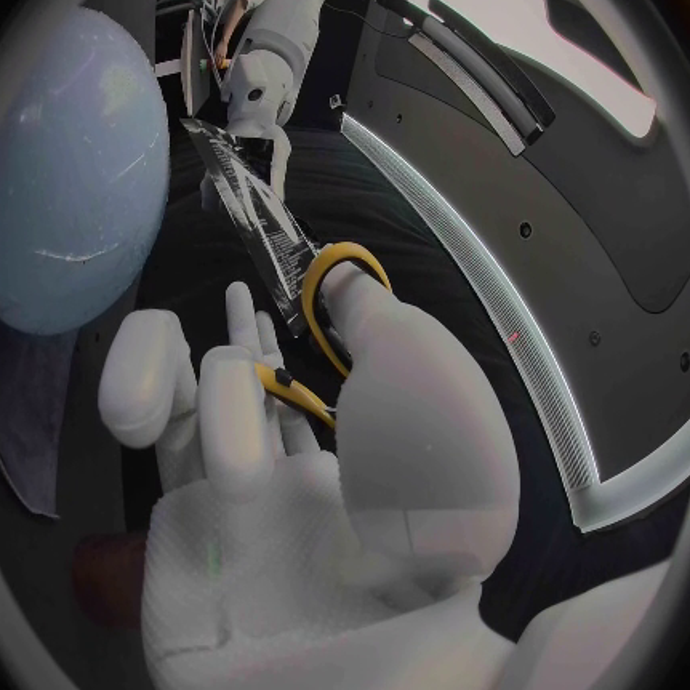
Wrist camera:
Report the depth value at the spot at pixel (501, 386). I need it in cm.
approximately 105.4 cm
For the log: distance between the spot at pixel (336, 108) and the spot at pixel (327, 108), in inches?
approximately 5.1 in
